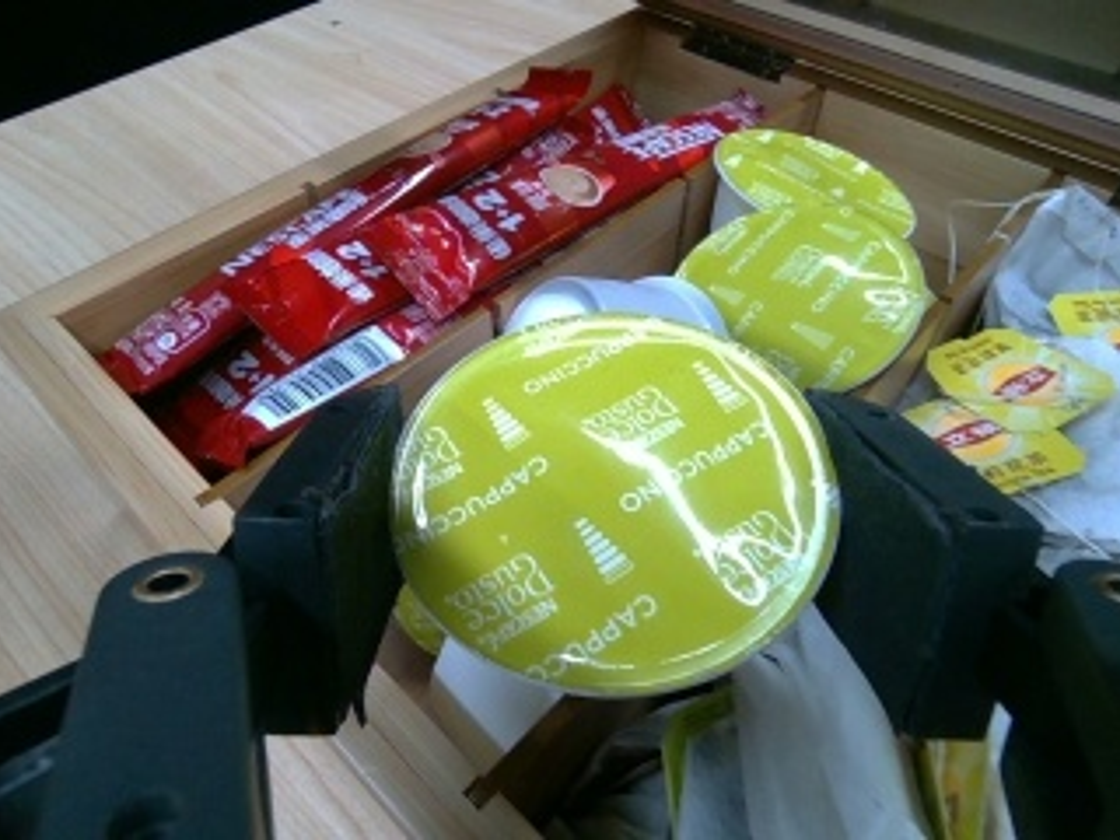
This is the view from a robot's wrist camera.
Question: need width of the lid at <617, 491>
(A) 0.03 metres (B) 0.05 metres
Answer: (B) 0.05 metres

